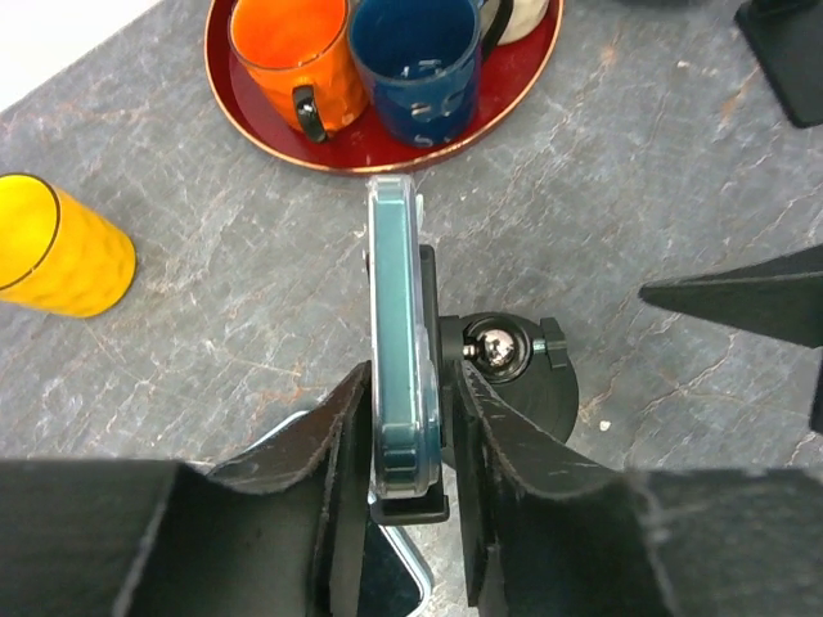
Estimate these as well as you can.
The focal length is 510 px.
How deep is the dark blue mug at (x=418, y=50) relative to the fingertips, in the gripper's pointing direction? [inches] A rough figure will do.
13
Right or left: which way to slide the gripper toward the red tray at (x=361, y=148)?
left
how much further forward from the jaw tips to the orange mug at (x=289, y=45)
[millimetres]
334
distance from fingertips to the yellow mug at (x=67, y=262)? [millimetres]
312
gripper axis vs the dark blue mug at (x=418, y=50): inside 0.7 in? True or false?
false
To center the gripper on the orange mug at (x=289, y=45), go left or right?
left
